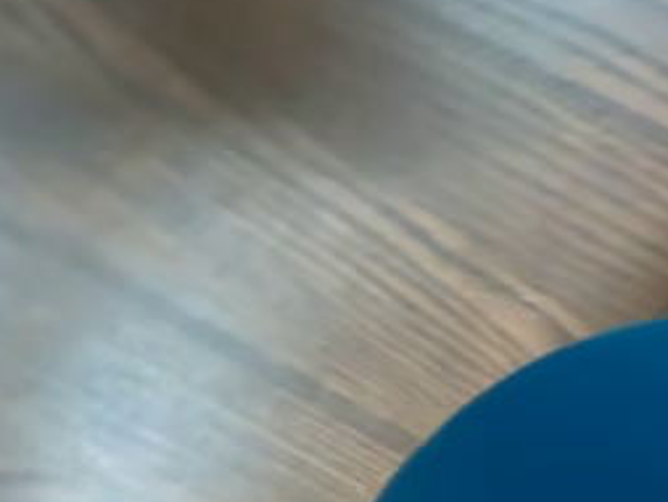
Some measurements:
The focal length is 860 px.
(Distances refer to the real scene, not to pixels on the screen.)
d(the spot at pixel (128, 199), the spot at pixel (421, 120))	94 millimetres
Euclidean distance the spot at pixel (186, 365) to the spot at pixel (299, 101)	101 millimetres
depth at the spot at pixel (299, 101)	260 millimetres
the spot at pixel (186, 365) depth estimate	298 millimetres
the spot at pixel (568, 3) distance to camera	252 millimetres
